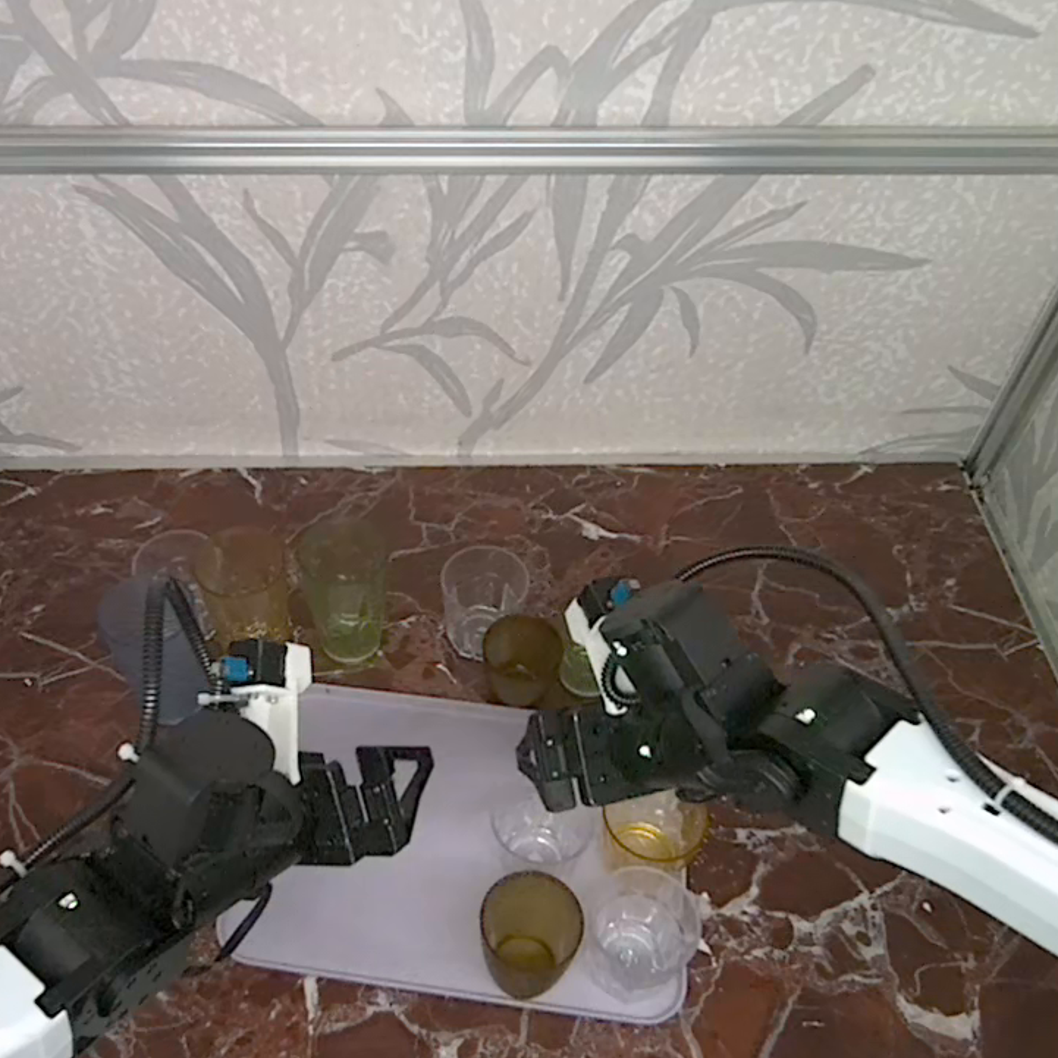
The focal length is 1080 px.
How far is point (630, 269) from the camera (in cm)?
109.5
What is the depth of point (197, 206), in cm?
103.2
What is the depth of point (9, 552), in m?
1.165
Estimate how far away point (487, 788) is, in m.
0.887
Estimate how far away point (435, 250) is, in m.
1.074
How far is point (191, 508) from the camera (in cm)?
120.9
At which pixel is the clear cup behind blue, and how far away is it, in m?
(194, 556), 1.050 m
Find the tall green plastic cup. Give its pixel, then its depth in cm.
(349, 633), 101.4 cm
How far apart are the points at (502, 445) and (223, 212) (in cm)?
42.0
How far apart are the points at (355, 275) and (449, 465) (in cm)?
26.0
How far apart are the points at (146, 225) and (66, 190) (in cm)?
7.7
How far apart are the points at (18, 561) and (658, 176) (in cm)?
76.2
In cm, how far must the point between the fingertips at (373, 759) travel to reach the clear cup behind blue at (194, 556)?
37.0
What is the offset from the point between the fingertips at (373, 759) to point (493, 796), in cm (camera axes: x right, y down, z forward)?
9.3, 5.1, 11.6
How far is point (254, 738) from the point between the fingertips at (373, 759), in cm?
18.7
